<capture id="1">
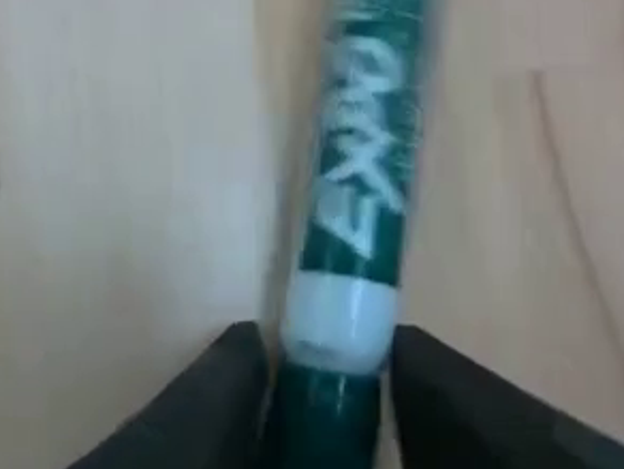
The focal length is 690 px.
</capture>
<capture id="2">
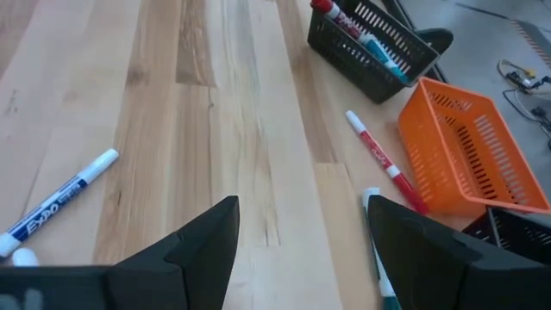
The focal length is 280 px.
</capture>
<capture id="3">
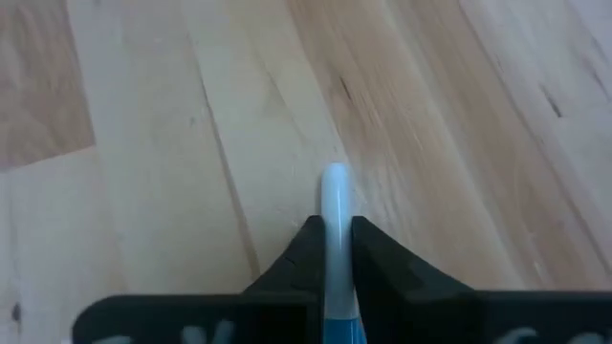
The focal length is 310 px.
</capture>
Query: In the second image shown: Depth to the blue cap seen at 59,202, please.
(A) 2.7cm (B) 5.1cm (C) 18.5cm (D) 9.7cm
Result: C
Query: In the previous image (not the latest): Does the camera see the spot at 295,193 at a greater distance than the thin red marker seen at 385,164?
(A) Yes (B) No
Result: B
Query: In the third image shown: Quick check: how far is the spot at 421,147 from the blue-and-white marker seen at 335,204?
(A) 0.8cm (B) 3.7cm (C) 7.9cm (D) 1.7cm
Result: B
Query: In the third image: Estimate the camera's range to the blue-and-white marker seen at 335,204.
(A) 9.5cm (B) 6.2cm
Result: A
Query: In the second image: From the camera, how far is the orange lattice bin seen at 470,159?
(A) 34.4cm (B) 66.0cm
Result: A
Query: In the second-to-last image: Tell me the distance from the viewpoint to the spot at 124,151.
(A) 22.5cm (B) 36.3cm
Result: A
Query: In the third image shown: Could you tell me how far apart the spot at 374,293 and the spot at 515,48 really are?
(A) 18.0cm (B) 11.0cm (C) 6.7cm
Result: B
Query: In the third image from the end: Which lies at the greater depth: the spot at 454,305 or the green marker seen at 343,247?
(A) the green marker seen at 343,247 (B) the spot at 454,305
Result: B
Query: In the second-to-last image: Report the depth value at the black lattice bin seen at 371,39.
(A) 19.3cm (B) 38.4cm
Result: B
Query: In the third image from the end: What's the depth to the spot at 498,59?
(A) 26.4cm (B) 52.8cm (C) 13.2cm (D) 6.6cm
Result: C
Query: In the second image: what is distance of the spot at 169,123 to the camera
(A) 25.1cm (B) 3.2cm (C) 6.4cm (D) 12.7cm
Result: A
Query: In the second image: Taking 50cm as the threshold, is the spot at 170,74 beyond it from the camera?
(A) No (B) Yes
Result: A
